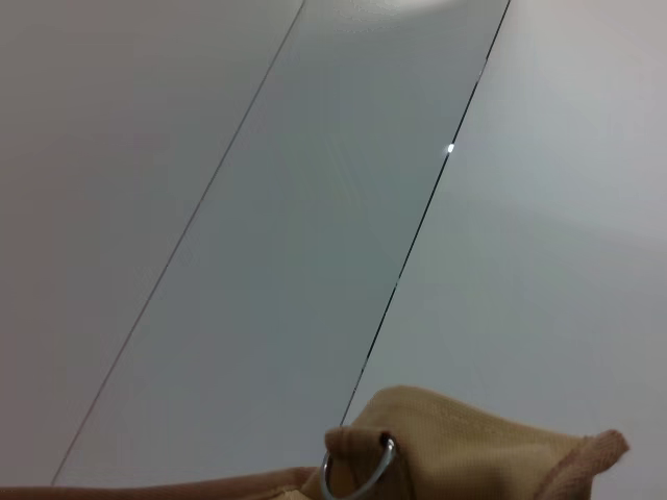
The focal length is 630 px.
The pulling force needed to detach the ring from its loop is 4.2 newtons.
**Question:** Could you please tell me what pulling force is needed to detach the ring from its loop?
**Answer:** The pulling force needed is 4.2 newtons.

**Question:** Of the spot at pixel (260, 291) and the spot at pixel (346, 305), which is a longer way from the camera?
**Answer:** The spot at pixel (346, 305).

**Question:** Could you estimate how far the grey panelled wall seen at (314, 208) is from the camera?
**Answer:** 69.3 cm.

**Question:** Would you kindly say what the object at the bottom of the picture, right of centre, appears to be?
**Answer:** It appears to be part of a tan fabric bag with brown trim.

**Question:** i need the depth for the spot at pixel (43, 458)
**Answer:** 47.4 cm.

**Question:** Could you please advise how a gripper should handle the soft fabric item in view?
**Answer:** Please grasp a fold of the fabric gently but firmly, and lift it slowly so that it doesn't snag or slip.

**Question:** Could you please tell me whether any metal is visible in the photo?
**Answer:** Yes, there is.

